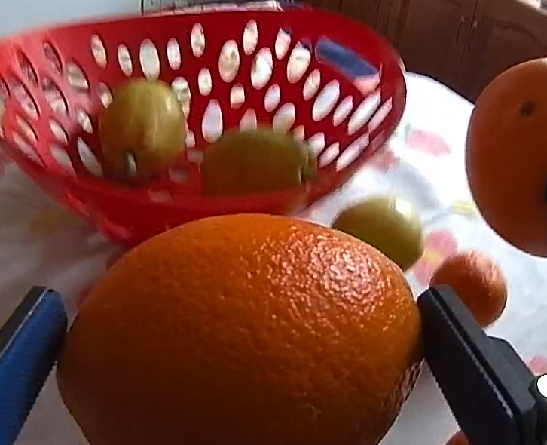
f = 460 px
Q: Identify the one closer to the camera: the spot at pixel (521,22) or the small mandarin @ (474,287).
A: The small mandarin @ (474,287) is in front.
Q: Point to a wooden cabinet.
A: (437,16)
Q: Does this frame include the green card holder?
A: Nope.
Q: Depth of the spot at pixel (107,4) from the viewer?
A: The spot at pixel (107,4) sits about 1806 mm away.
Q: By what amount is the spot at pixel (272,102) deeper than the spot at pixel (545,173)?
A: Estimated 206 mm.
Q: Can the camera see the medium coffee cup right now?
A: Nope.
